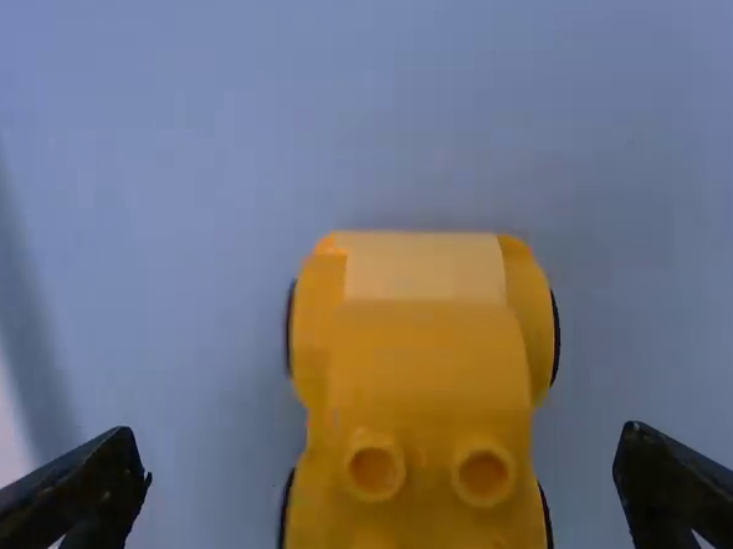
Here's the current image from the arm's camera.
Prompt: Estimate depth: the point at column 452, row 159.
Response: 13.2 cm

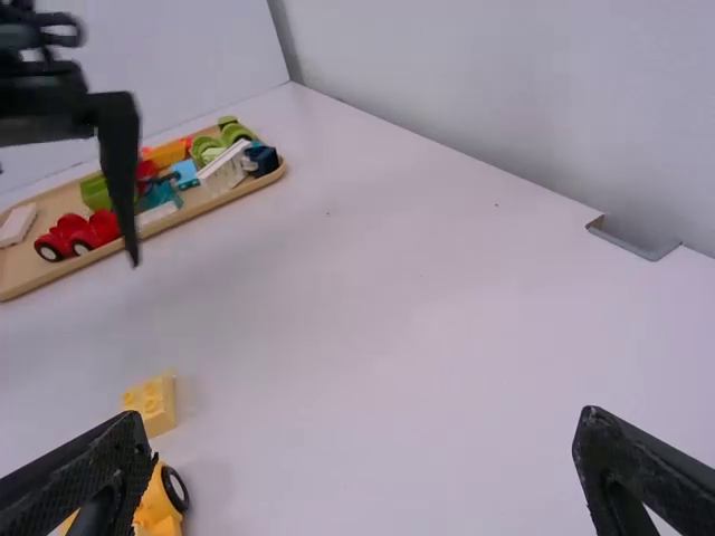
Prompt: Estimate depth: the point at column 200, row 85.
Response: 81.3 cm

